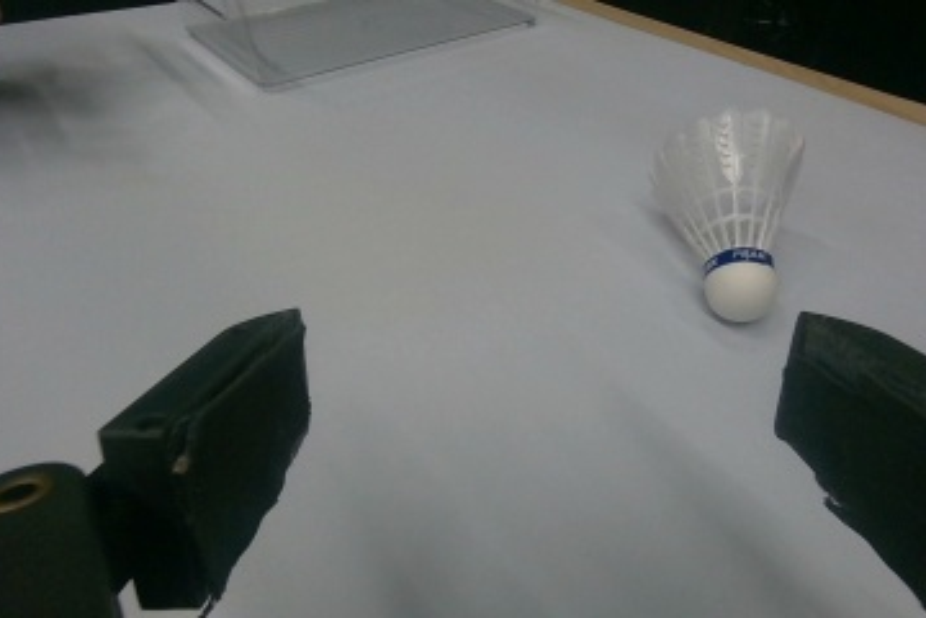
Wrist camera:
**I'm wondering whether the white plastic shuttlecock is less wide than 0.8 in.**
no

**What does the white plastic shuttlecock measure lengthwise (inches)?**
Probably 2.8 in.

